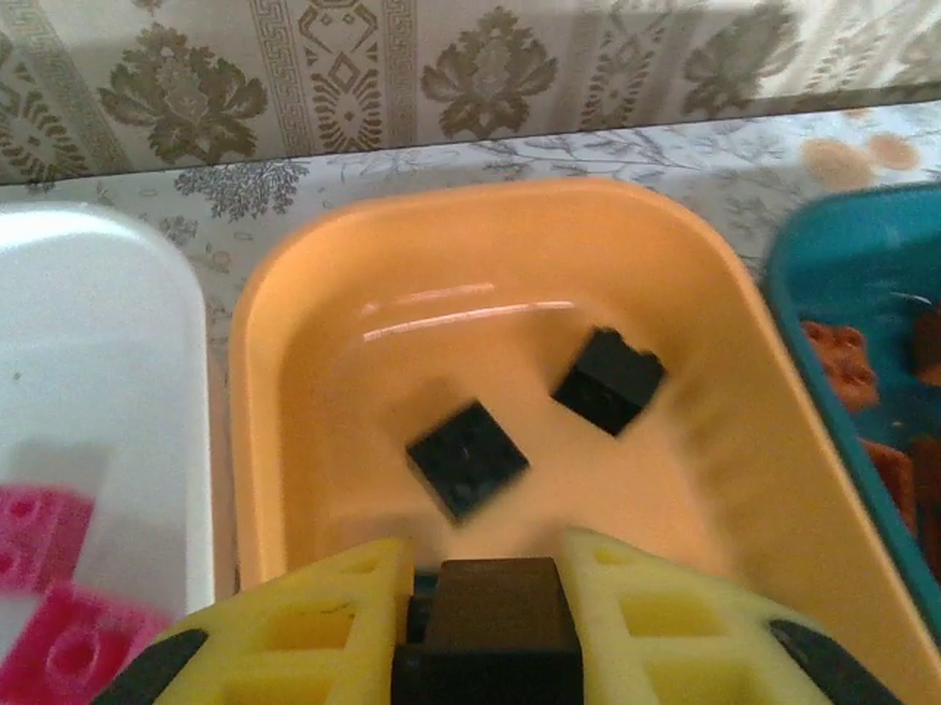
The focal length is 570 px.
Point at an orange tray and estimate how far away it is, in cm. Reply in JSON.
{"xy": [403, 309], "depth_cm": 22.5}
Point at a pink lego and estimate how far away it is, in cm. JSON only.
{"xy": [80, 639], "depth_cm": 15.8}
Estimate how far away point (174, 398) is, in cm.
21.2
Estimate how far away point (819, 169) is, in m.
0.31
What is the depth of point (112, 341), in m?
0.22
